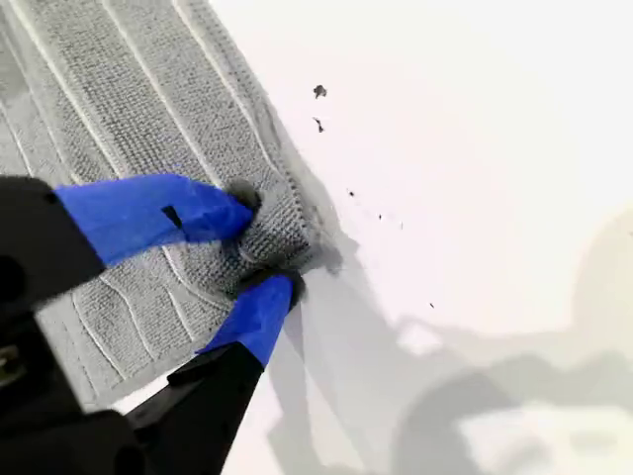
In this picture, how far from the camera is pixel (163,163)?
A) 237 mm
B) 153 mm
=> B
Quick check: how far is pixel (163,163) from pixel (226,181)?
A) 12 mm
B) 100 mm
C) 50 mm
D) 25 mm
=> D
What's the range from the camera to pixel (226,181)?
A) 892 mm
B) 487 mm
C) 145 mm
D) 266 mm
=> C
